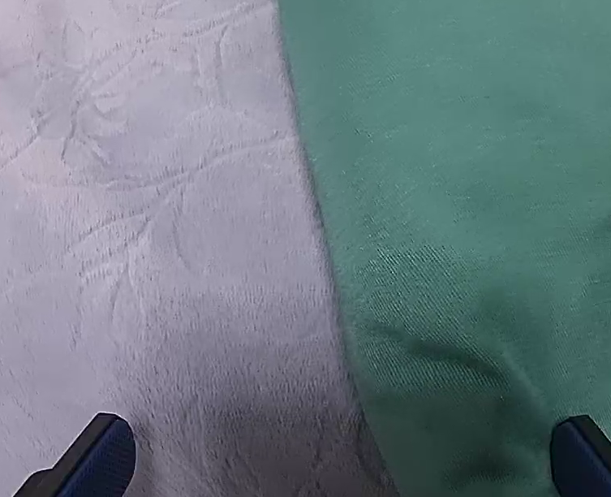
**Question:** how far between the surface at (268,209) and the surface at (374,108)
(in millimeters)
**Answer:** 46 mm

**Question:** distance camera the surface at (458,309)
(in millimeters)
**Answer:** 112 mm

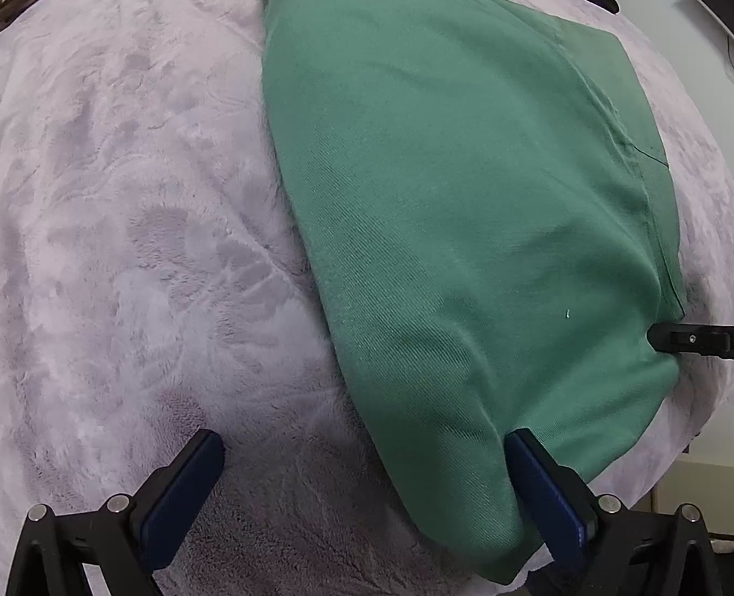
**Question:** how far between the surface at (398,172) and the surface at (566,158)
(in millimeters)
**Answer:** 100 mm

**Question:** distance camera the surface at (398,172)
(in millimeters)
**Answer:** 100 mm

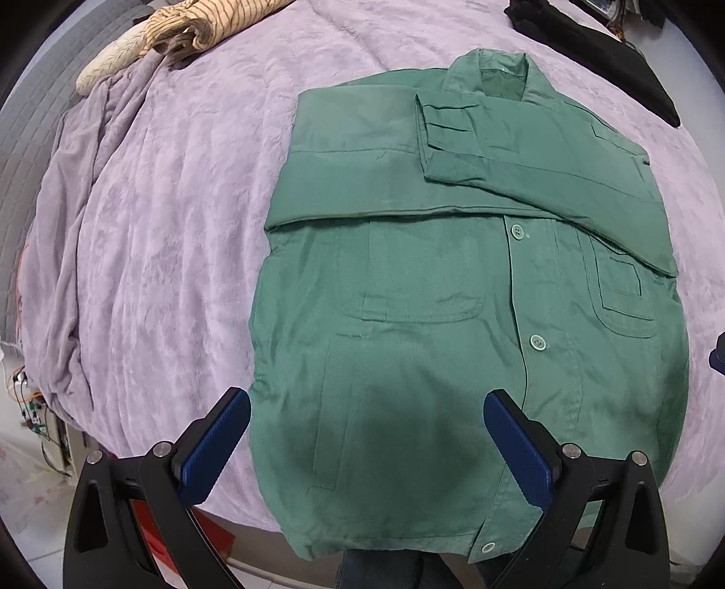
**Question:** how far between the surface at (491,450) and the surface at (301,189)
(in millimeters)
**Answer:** 295 mm

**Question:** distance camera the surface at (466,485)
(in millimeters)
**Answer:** 188 mm

